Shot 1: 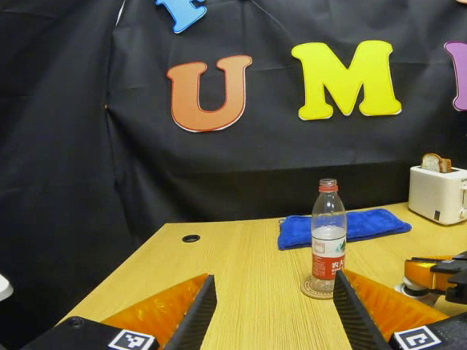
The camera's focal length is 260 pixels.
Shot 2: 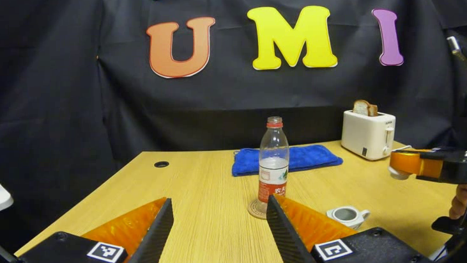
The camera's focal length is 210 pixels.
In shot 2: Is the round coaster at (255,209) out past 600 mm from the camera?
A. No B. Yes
A. No
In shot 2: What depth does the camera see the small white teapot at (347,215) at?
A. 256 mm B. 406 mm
A. 256 mm
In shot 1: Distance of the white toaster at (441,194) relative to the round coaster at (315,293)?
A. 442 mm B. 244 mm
A. 442 mm
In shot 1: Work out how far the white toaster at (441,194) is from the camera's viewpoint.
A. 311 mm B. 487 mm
B. 487 mm
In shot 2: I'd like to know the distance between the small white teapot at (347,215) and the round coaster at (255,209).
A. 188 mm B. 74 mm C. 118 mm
A. 188 mm
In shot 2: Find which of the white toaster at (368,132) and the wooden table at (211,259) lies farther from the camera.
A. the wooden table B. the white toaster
B. the white toaster
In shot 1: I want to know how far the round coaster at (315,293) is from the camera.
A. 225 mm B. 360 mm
B. 360 mm
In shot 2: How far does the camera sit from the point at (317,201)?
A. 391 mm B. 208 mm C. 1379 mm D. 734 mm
A. 391 mm
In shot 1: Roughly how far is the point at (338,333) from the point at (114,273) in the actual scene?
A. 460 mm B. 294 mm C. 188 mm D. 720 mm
A. 460 mm
